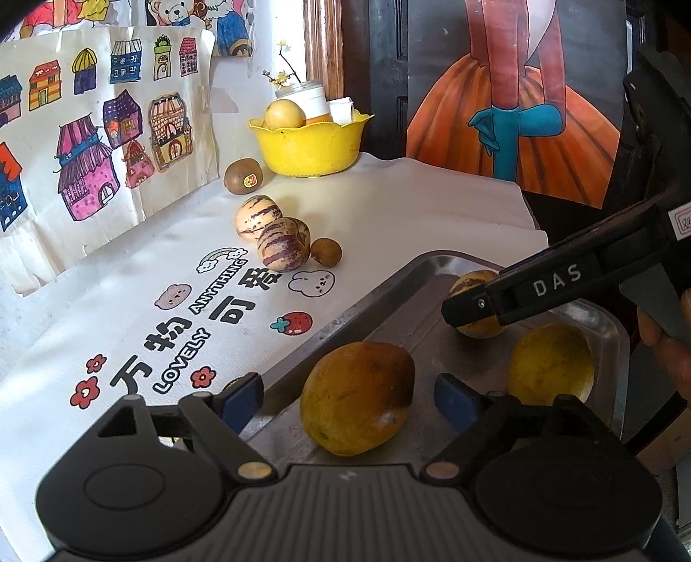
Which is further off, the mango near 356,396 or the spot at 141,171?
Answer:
The spot at 141,171.
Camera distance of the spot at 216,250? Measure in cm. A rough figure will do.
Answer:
33 cm.
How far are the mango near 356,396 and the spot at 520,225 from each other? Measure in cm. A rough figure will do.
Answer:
37 cm.
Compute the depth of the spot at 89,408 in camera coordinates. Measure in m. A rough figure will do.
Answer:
0.17 m.
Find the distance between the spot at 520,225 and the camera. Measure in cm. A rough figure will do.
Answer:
38 cm.
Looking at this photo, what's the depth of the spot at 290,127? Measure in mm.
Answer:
419 mm.
